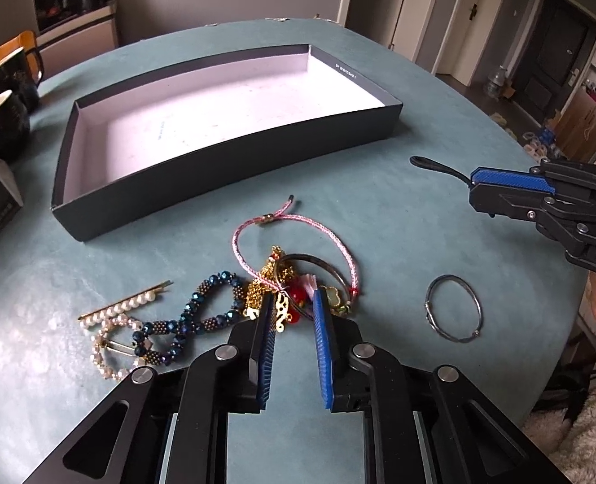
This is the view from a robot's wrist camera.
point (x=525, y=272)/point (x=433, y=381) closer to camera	point (x=433, y=381)
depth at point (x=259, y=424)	11.5 cm
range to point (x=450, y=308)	16.0 cm
